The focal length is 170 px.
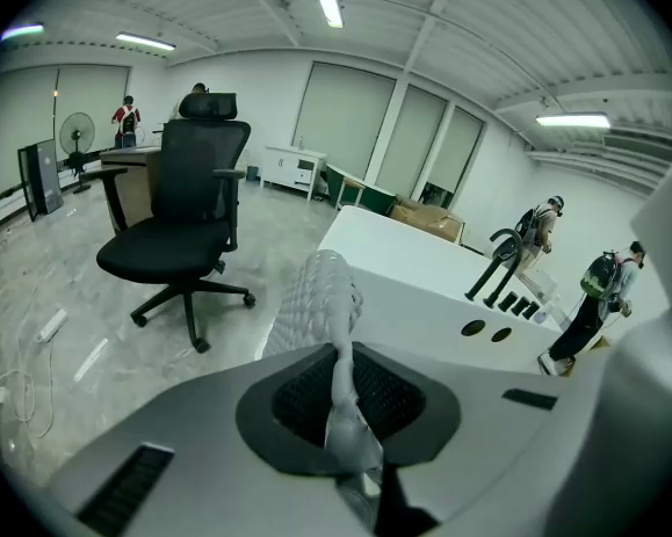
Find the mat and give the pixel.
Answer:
(316, 296)

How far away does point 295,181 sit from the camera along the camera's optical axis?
9.148 ft

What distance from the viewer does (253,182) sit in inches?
120.50

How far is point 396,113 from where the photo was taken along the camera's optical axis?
2369 mm

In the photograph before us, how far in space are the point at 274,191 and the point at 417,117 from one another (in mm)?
2974

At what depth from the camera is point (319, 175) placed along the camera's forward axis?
2.866 meters

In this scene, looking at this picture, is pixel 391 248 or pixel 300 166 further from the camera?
pixel 300 166

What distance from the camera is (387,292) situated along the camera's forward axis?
0.565 metres

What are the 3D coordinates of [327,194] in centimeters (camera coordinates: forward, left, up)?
(300.6, 15.1, 134.4)

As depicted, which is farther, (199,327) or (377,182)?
(377,182)

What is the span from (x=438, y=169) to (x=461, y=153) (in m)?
0.597

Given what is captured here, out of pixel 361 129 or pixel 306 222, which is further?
pixel 361 129

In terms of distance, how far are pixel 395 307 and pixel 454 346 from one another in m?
0.389

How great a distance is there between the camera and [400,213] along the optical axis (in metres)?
2.116

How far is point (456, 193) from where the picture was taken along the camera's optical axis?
9.508 feet

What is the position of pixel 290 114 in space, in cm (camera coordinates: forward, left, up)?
(254.1, 85.8, 285.0)

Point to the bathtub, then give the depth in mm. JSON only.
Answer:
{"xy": [435, 278], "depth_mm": 606}

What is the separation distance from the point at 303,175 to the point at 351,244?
2615 millimetres

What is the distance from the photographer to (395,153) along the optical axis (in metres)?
2.818
